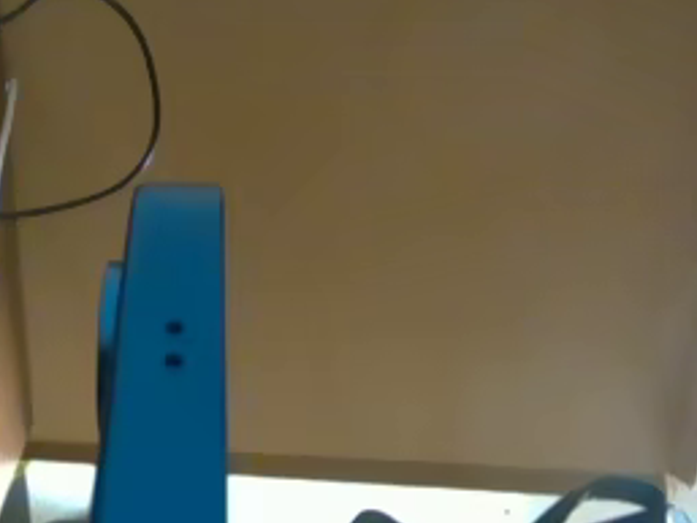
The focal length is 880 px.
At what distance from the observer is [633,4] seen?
0.939m

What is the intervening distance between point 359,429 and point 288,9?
1.587ft

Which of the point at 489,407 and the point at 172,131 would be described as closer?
the point at 172,131

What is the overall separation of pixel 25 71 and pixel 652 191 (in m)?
0.671

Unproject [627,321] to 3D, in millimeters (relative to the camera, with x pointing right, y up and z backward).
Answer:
(301, -67, -1050)

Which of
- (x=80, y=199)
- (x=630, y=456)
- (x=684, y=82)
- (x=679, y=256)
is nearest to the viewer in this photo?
(x=80, y=199)

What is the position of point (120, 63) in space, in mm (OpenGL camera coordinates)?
(-236, 206, -893)

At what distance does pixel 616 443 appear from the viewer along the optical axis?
109.9 cm

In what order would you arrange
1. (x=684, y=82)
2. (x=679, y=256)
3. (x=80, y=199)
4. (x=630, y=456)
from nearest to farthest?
(x=80, y=199), (x=684, y=82), (x=679, y=256), (x=630, y=456)

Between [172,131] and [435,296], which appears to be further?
[435,296]

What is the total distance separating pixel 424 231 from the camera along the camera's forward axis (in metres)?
0.986

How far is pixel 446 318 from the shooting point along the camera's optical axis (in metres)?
1.021

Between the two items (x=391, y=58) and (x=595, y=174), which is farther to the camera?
(x=595, y=174)

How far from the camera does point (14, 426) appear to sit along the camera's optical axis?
3.101ft

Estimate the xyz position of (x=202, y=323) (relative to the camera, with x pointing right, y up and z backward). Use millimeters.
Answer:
(-17, -7, -103)

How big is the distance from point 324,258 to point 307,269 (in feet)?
0.070

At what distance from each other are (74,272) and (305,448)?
34.4 cm

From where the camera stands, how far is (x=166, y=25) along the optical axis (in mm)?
885

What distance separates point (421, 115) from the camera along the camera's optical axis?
3.103ft

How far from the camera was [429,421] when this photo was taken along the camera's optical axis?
1.061 m

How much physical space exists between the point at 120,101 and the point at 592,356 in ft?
1.963

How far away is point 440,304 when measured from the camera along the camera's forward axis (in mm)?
1016

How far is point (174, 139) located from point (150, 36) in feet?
0.356
